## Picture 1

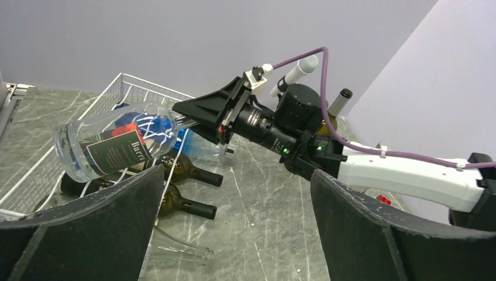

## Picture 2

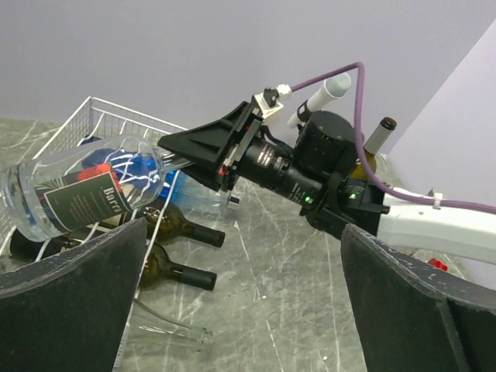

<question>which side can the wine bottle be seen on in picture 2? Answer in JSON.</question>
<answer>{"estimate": "left"}</answer>
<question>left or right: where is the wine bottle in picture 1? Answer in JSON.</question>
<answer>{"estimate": "left"}</answer>
